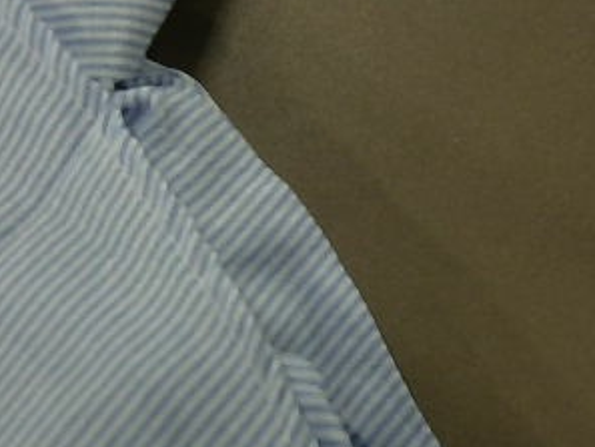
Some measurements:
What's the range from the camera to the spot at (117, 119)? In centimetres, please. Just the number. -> 17.4
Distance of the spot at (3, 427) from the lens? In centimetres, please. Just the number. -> 17.3
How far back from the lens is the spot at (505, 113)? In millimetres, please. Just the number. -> 173
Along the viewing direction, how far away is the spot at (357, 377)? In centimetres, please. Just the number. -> 16.5
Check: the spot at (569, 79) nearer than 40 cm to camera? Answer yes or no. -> yes
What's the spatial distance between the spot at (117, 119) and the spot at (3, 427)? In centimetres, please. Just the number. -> 6.0
